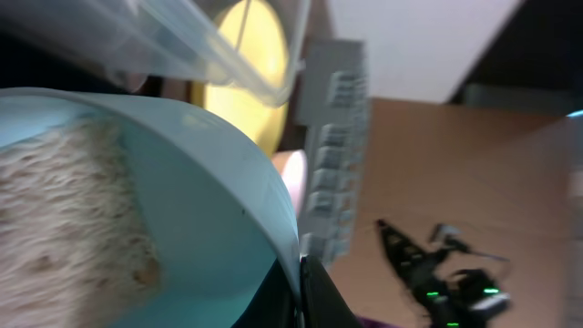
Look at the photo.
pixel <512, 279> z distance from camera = 1035 mm
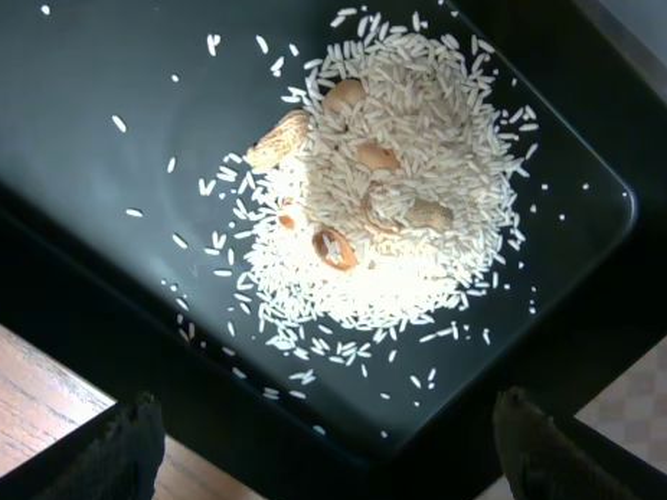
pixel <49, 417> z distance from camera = 208 mm
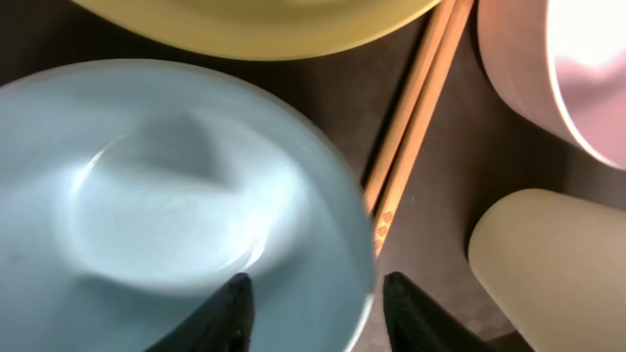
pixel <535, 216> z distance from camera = 135 mm
